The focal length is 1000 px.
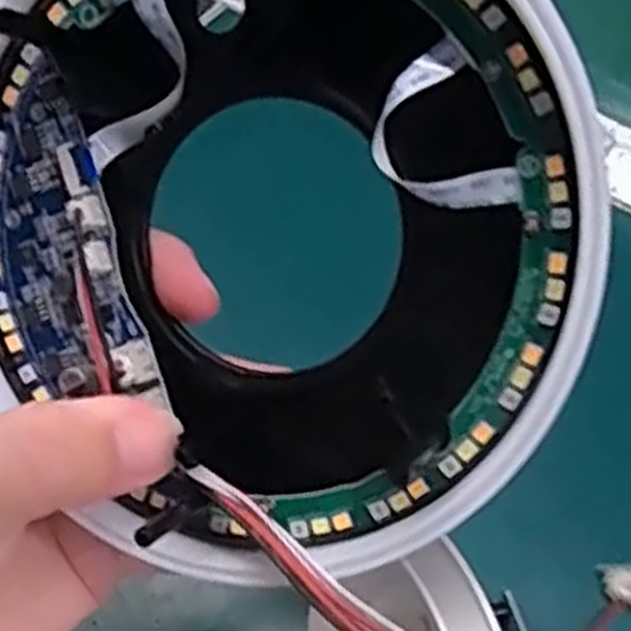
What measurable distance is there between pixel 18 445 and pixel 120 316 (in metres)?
0.037

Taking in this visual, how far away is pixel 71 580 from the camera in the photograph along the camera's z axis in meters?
0.227

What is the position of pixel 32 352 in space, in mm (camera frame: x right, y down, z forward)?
(-62, 8, 219)

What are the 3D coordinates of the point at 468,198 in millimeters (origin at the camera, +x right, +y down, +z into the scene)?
(28, -21, 191)

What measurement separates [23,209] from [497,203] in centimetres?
9.9

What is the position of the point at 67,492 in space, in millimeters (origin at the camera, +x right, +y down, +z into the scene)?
(-49, 35, 193)

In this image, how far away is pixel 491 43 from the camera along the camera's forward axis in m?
0.187

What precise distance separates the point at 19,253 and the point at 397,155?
0.279 feet

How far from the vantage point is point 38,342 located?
219mm

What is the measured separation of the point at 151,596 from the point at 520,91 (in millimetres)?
223

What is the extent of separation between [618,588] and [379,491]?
11.5cm

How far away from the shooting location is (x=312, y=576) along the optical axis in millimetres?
192

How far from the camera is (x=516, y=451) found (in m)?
0.181

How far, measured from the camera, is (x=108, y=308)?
212 millimetres

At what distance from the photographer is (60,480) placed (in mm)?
192

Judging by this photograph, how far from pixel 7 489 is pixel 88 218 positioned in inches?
2.26

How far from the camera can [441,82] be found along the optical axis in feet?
0.626

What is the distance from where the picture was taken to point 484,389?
192mm
